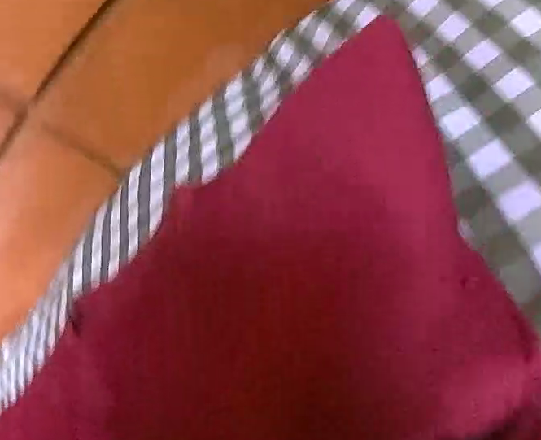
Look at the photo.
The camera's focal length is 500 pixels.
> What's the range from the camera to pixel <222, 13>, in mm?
387 millimetres
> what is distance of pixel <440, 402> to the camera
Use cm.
12.0 centimetres
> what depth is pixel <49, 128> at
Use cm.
43.8 centimetres
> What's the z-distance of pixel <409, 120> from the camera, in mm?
188 millimetres
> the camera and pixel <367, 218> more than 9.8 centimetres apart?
yes
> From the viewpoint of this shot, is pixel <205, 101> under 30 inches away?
yes
